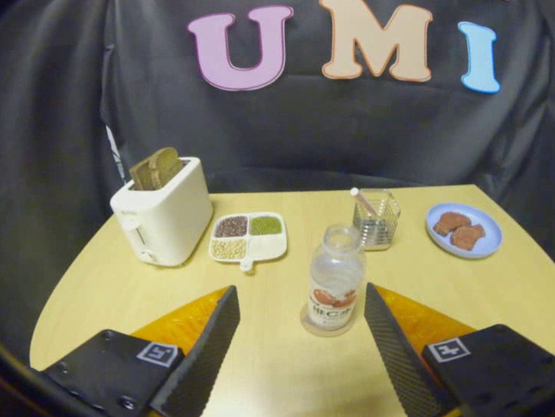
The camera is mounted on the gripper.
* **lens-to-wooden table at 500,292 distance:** 29.1 cm
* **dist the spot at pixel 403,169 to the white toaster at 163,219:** 67.9 cm
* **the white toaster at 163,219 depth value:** 38.1 cm
